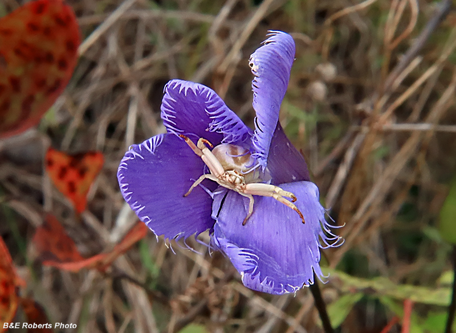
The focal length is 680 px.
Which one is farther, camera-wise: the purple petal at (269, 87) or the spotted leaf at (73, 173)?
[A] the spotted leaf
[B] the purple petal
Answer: A
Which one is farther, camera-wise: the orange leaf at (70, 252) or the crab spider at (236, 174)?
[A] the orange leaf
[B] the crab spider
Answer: A
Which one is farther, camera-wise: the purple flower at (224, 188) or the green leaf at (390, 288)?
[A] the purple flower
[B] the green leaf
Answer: B
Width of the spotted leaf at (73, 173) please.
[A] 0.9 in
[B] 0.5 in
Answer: B
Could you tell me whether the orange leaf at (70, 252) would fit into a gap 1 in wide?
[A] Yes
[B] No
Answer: A
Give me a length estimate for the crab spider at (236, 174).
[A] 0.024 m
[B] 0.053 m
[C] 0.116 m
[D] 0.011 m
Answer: A
